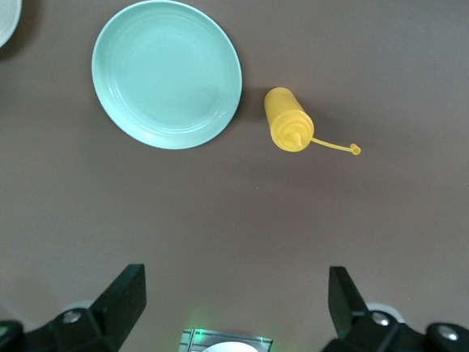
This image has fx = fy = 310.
Question: Please say whether the yellow squeeze bottle seen at 292,129 lies to the right of the robot's hand. True or false?
Answer: true

Question: Need the vertical delta between the gripper's pointing axis and the yellow squeeze bottle seen at 292,129 in end-effector coordinates. Roughly is fine.
Answer: up: 7 cm

Question: Does the TCP fall short of the yellow squeeze bottle seen at 292,129 after 7 cm along its heading? True or false?
Answer: true

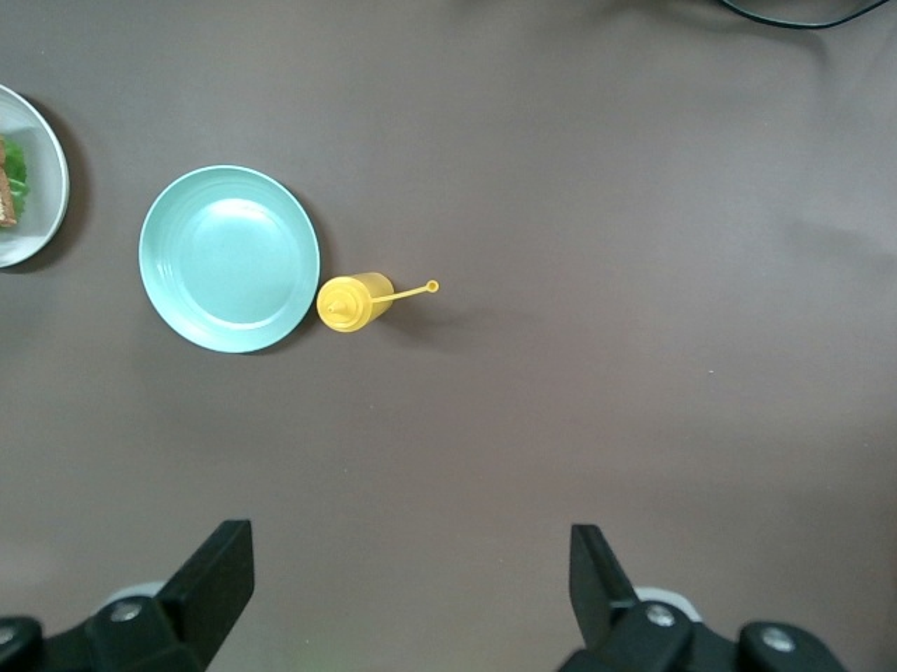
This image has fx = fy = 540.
Question: Please say whether the yellow squeeze bottle seen at 353,301 lies to the right of the robot's hand. True or false?
Answer: false

Question: Need the vertical delta between the gripper's pointing axis and the yellow squeeze bottle seen at 353,301 in end-effector coordinates. Roughly is fine.
Answer: up: 6 cm

Question: Does the TCP fall short of the yellow squeeze bottle seen at 353,301 after 43 cm along its heading? True or false?
Answer: false

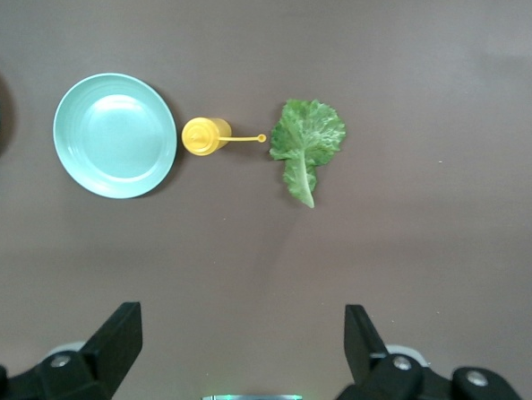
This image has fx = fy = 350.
Question: Please say whether the leaf seen at 309,133 lies to the right of the robot's hand. True or false?
Answer: true

Question: Need the vertical delta between the gripper's pointing axis and the leaf seen at 309,133 in end-effector coordinates. Roughly is fine.
Answer: up: 10 cm

Question: Does the TCP fall short of the leaf seen at 309,133 after 100 cm along its heading? True or false?
Answer: false

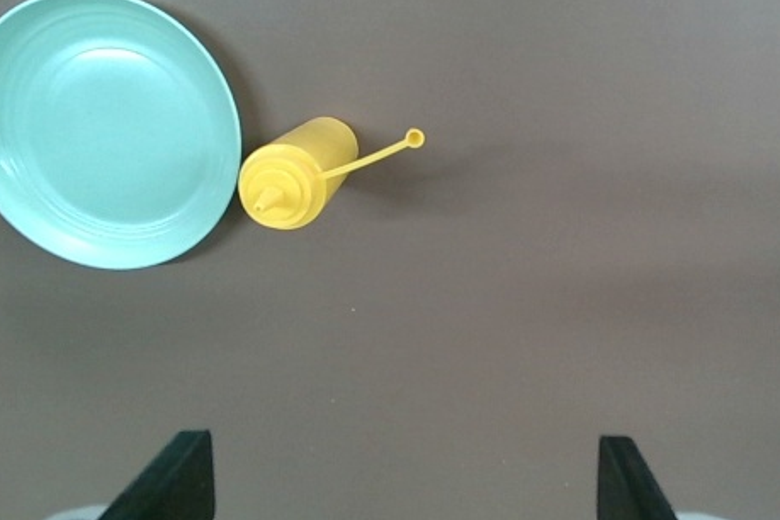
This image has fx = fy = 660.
Question: Please say whether the yellow squeeze bottle seen at 293,174 lies to the right of the robot's hand. True or false?
Answer: false

Question: Need the vertical delta between the gripper's pointing axis and the yellow squeeze bottle seen at 293,174 in end-effector coordinates. Roughly is fine.
Answer: up: 6 cm

Question: Does the TCP fall short of the mint-green plate seen at 101,121 after 14 cm along its heading? True or false?
Answer: true

